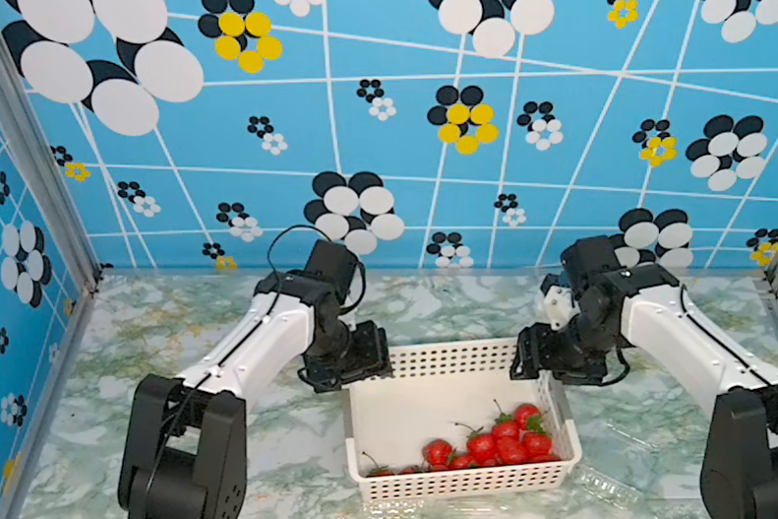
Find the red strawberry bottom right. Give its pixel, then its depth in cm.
(536, 447), 98.5 cm
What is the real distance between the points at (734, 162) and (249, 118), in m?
0.729
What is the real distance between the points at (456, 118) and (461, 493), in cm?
53.2
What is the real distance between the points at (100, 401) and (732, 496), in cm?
85.5
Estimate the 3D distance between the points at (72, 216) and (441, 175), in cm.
59.6
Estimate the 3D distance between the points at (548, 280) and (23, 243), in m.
0.767
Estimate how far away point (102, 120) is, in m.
1.041
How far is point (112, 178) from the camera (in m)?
1.122
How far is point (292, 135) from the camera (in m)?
1.074
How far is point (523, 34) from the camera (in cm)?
95.3
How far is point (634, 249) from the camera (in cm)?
124.0
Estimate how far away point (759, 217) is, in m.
1.172
